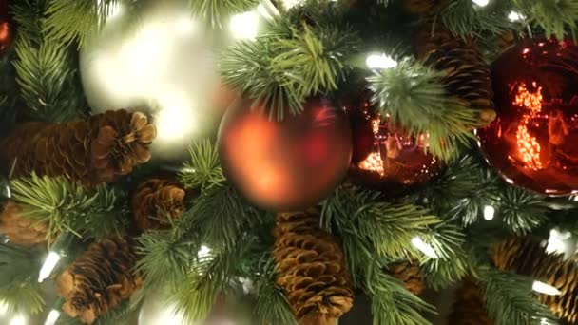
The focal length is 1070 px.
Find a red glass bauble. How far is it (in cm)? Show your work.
Location: (285, 154)
Opposite edges: (219, 154), (351, 152)
Size in the image = √((351 − 219)² + (154 − 152)²) = 132 px
Physical size ≈ 8.0 cm
Depth = focal length × physical size / size in the image = 1070 × 8.0 / 132 = 64.8 cm
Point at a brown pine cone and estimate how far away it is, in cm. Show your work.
Location: (458, 67)
Opposite edges: (424, 24), (494, 118)
Size in the image = √((494 − 424)² + (118 − 24)²) = 117 px
Physical size ≈ 7.3 cm
Depth = focal length × physical size / size in the image = 1070 × 7.3 / 117 = 66.8 cm
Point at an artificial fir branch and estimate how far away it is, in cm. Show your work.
Location: (70, 206)
Opposite edges: (12, 190), (125, 221)
Size in the image = √((125 − 12)² + (221 − 190)²) = 117 px
Physical size ≈ 7.7 cm
Depth = focal length × physical size / size in the image = 1070 × 7.7 / 117 = 70.4 cm
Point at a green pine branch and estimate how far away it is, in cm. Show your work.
Location: (288, 66)
Opposite edges: (224, 82), (354, 49)
Size in the image = √((354 − 224)² + (82 − 49)²) = 134 px
Physical size ≈ 8.1 cm
Depth = focal length × physical size / size in the image = 1070 × 8.1 / 134 = 64.7 cm
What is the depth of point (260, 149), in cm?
64.5
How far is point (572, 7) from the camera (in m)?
0.60
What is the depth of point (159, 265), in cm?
65.2
